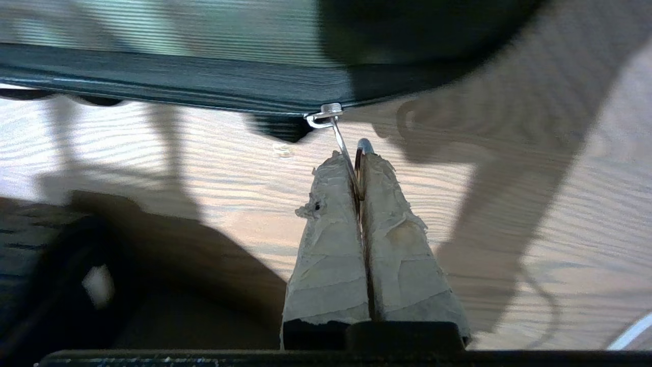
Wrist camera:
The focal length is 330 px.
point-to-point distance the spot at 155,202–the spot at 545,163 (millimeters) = 406
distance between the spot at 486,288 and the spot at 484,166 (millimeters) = 206
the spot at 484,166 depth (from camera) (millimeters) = 321
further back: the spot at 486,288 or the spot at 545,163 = spot at 486,288
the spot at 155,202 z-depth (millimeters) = 358
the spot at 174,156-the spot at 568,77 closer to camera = spot at 568,77
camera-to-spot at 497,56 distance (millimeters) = 254
